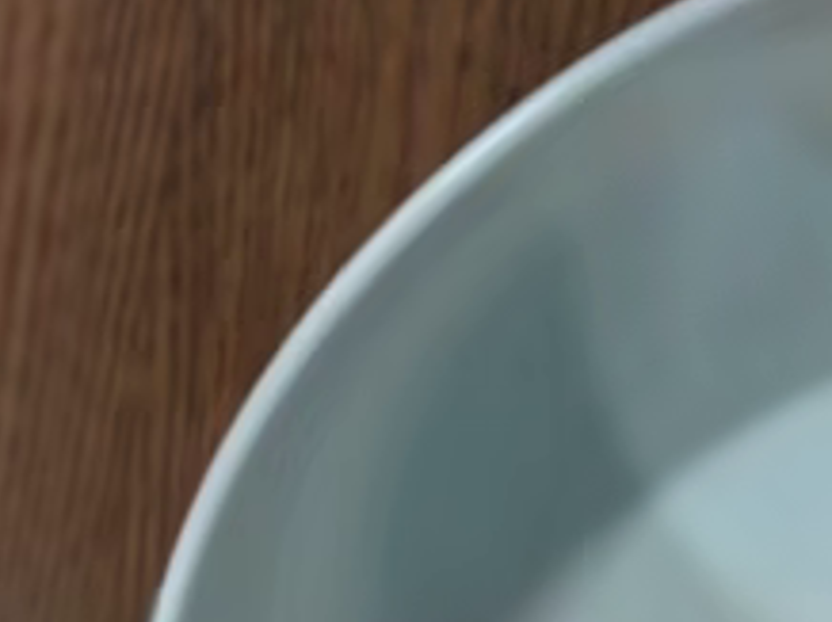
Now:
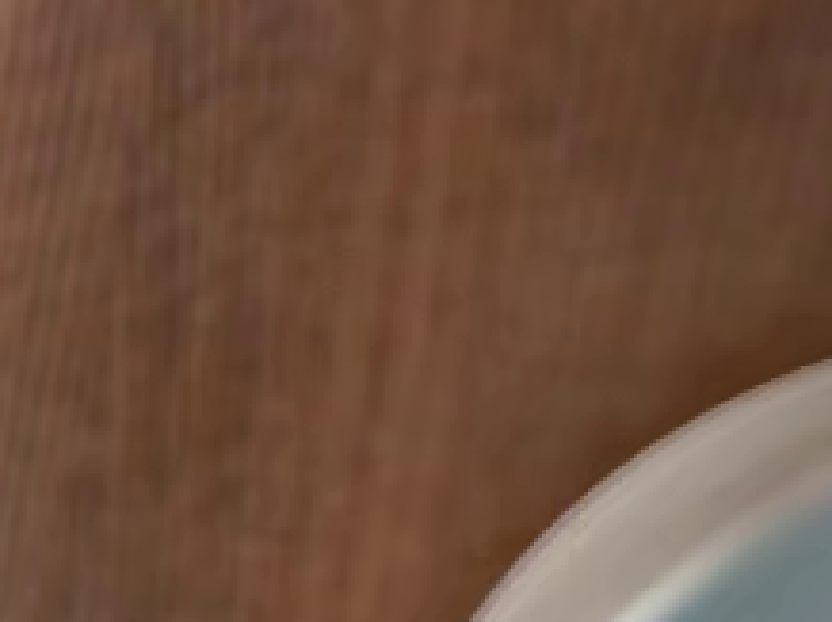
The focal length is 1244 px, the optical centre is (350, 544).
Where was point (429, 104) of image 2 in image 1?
[428, 86]
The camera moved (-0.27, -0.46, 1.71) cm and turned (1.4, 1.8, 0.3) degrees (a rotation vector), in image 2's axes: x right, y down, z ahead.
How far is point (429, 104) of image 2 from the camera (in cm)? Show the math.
Same point in image 1: (428, 86)
Lens distortion: small
Without the rotation = (428, 86) rotated by (-1.4, -1.8, -0.3) degrees = (386, 121)
Disparity in x = 386 - 429 = -43 px
Pixels from centre = 386 - 350 = 36 px
Depth = (focal length * move right - pixels from centre * move ahead) / disparity = (1244 * (-0.27) - 36 * 1.71) / (-43) = (-335.88 - 61.56) / (-43) = -397.44 / (-43) = 9.2 cm
